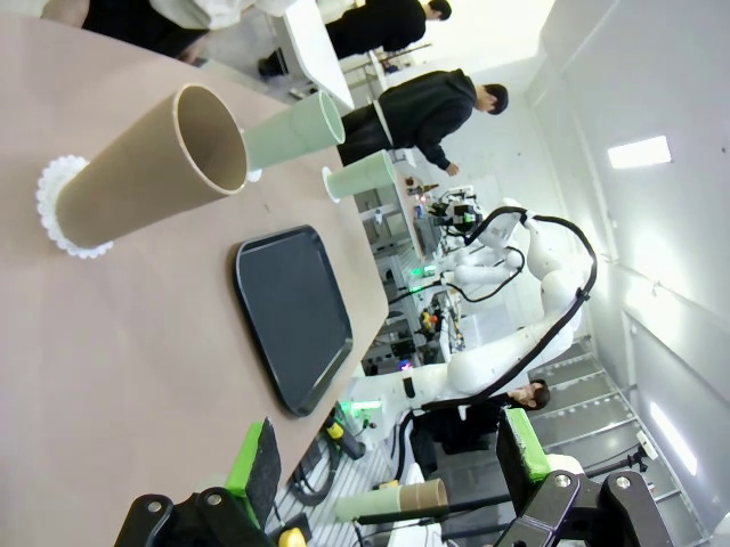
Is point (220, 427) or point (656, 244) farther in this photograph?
point (656, 244)

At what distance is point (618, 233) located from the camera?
351.4 cm

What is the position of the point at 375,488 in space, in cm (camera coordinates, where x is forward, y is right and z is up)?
(111.8, 4.0, -60.9)

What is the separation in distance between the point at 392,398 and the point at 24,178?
3.233ft

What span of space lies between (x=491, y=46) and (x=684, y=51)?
230.6cm

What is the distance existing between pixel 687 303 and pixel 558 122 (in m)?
2.55

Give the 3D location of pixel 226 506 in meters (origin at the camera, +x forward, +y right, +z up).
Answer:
(0.090, -0.034, -0.056)

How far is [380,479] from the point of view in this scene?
3.856ft

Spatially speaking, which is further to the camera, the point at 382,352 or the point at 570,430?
the point at 570,430

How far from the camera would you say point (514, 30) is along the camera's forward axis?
3.61 metres

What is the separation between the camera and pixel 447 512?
0.74 meters

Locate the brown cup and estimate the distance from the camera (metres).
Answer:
[148,172], 0.242 metres

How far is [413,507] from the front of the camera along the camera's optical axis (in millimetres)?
799

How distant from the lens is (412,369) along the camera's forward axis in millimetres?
1115

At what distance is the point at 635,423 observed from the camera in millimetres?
3459

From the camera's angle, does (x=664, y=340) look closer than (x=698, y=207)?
No

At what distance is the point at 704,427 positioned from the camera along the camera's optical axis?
2.42 metres

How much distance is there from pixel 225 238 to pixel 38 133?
0.29 m
